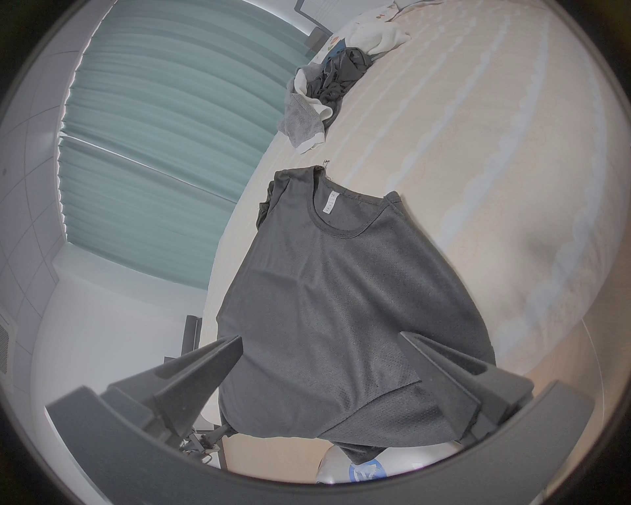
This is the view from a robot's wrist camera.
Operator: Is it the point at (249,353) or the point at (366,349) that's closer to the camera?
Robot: The point at (366,349).
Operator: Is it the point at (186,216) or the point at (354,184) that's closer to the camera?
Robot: The point at (354,184).
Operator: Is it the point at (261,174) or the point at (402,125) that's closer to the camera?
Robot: The point at (402,125).
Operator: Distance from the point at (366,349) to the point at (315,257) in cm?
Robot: 12.6 centimetres.
